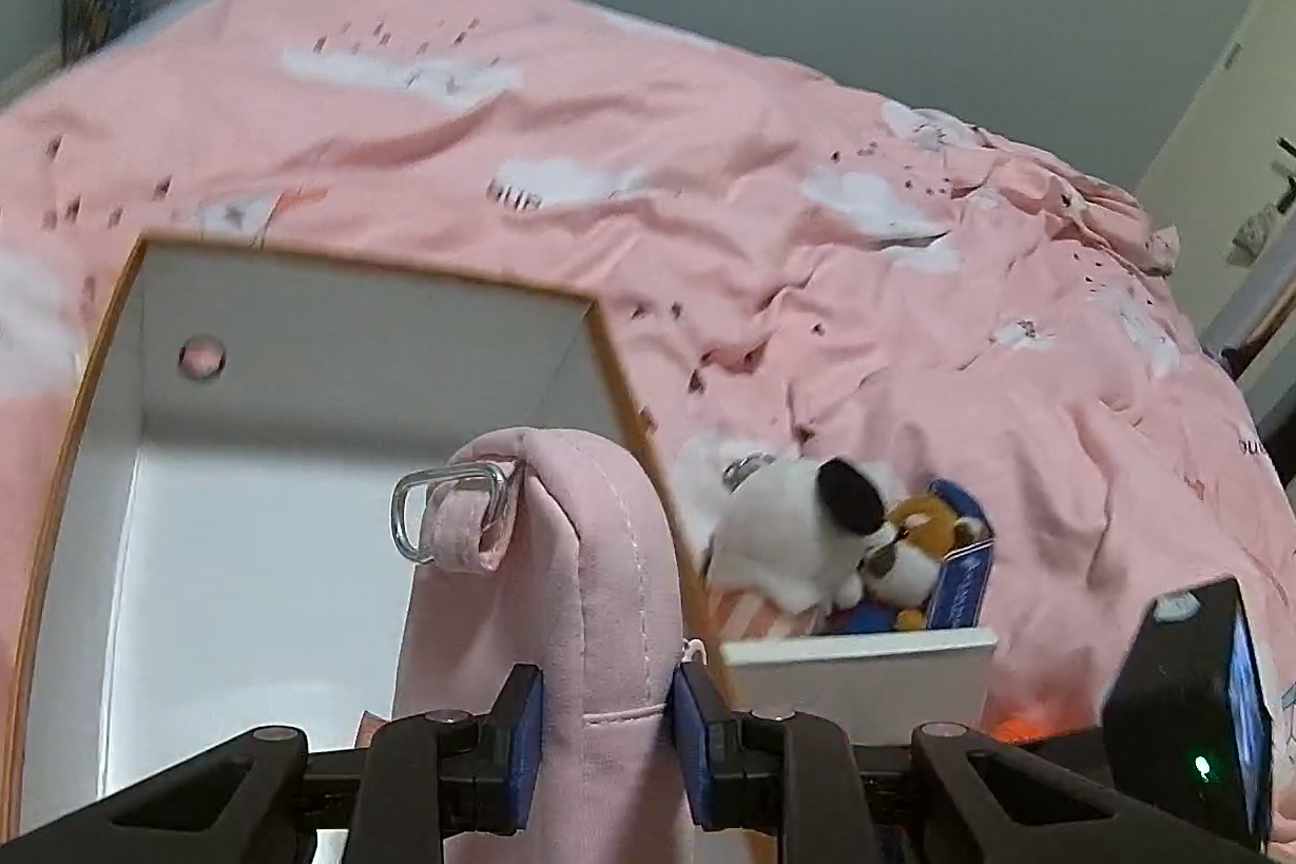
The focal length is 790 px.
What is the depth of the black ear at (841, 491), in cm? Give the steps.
Physical size ≈ 3.9 cm
Opposite edges: (819, 469), (877, 527)
Size in the image = sqrt((877 - 819)^2 + (527 - 469)^2) = 82 px
Distance = focal length * physical size / size in the image = 790 * 3.9 / 82 = 37.6 cm
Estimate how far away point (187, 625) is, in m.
0.296
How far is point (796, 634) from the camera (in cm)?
37.2
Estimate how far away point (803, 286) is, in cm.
61.4
